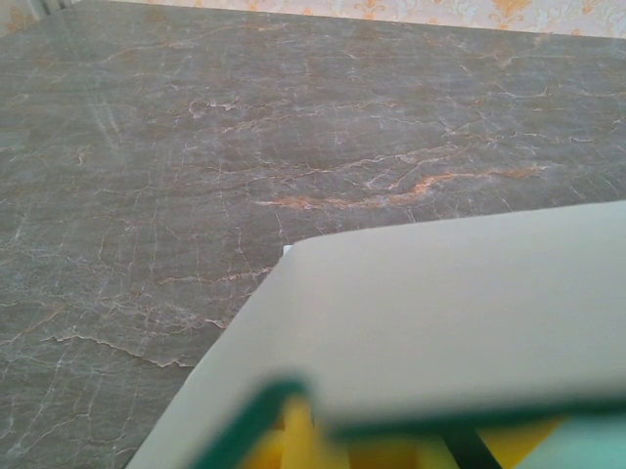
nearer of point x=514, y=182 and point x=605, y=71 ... Point x=514, y=182.
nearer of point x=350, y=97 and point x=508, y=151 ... Point x=508, y=151.
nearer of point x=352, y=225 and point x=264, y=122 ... Point x=352, y=225.
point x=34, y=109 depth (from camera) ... 30.2 centimeters.
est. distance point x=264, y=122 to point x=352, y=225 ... 12.0 centimeters.
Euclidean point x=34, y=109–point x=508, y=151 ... 35.5 centimeters.
